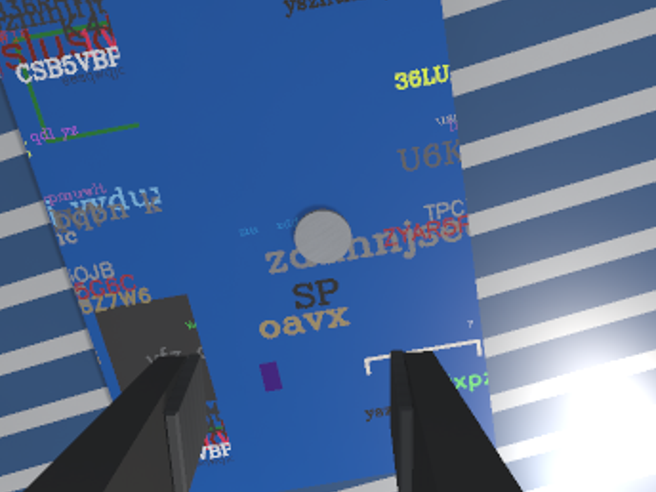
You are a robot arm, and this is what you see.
Would you say the book is left or right of the gripper? Return JSON. -> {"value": "left"}
Does the TCP fall short of the coin after 50 mm along its heading? Return JSON. -> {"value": true}
In tool terms, how much left/right and up/down until the tool tip points at the point at (504, 397), in mm? Return JSON. Count right and up as positive. -> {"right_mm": 81, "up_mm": -95}
Give the horizontal offset in the image from the fingertips to the coin. Measure in mm. Return JSON. Use signs: + is right. -> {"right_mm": 2}
